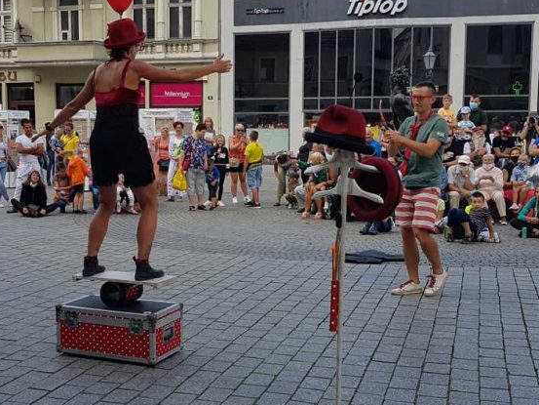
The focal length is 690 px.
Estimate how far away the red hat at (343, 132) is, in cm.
346.7
